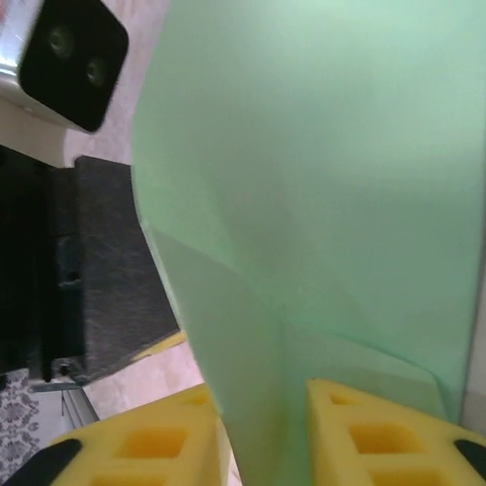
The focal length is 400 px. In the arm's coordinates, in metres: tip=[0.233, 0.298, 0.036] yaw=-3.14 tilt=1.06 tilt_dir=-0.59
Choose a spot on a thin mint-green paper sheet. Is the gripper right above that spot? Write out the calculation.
Thin mint-green paper sheet: pixel (311, 134)
Spot straight below the gripper: (270, 397)
Offset right in the image ≈ 0.006 m
Offset up in the image ≈ 0.063 m
Image right, in the arm's axes = (cos(yaw), sin(yaw)) = (cos(-3.14), sin(-3.14)) = (-1.000, -0.002)
Image up, in the arm's axes = (-sin(yaw), cos(yaw)) = (0.002, -1.000)
Move = offset right × image right + offset up × image up = 0.006 × (-1.000, -0.002) + 0.063 × (0.002, -1.000) = (-0.006, -0.063) m
Goal = tip + move = (0.233, 0.298) + (-0.006, -0.063) = (0.227, 0.235) m
Distance to move = √((-0.006)² + (-0.063)²) = 0.063 m
Lined up (within 0.02 m)? 0.063 ≥ 0.02, so no
